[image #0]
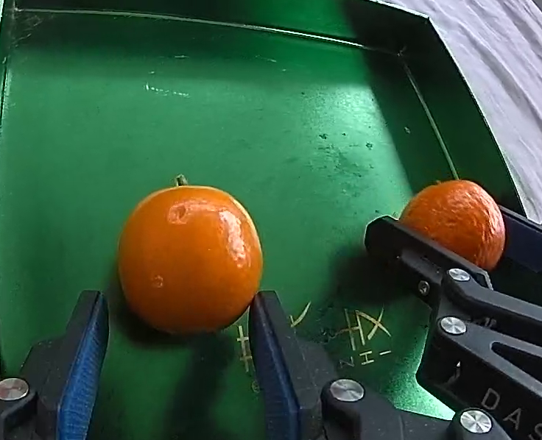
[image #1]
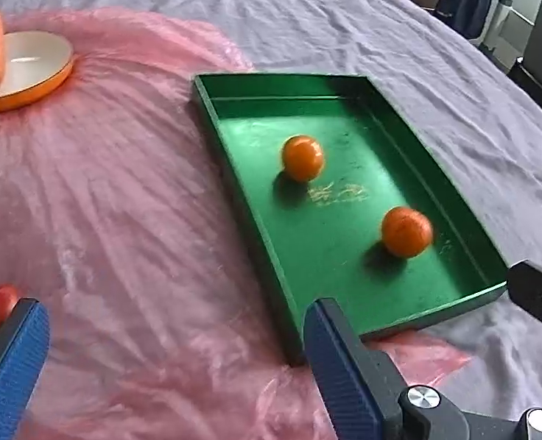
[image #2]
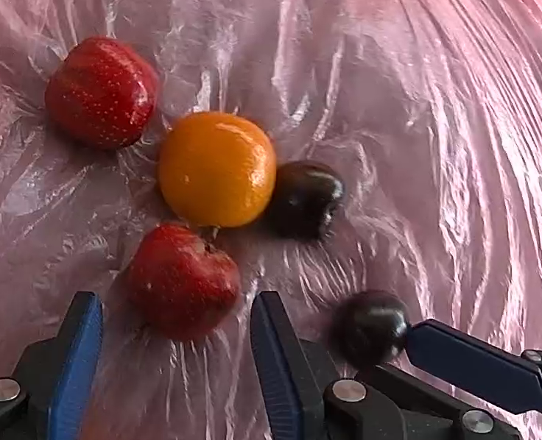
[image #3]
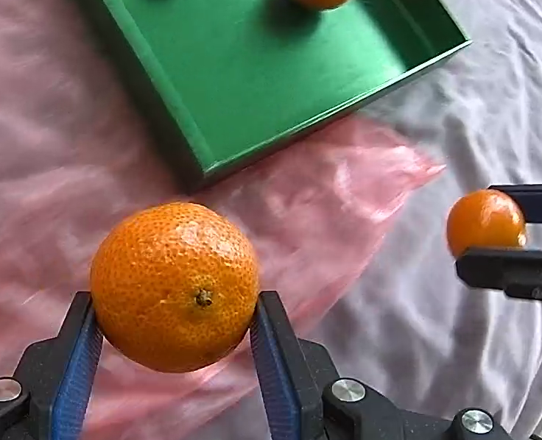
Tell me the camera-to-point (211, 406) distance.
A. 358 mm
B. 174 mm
B
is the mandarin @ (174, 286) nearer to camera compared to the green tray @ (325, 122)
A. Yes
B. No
A
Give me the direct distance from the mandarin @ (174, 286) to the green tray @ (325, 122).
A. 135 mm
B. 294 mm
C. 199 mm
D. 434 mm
A
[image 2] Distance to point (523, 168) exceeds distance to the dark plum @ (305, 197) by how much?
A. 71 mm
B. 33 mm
A
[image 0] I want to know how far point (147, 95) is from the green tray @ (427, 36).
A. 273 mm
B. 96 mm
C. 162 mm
C
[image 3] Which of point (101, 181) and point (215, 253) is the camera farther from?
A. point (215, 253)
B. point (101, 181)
B
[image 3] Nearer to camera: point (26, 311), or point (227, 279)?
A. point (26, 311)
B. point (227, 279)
B
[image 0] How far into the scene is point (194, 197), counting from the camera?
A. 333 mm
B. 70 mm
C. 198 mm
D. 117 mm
D
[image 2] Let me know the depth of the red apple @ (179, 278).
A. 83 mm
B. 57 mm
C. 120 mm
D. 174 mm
C
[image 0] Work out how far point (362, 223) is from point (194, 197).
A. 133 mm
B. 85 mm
B
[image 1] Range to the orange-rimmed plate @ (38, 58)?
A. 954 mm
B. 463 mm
B
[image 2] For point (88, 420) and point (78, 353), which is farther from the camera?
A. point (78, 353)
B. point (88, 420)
B
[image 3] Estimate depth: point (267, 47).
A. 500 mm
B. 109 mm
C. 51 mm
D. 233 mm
D
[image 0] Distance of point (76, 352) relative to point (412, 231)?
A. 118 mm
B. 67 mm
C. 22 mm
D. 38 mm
A
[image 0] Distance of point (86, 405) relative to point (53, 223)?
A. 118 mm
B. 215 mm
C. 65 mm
C
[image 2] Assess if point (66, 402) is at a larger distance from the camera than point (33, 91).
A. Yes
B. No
B
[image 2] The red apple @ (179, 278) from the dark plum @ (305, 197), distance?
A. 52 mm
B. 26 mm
A
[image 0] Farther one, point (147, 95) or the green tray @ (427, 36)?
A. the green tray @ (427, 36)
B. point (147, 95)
A
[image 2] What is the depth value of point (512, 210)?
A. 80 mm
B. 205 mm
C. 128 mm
B
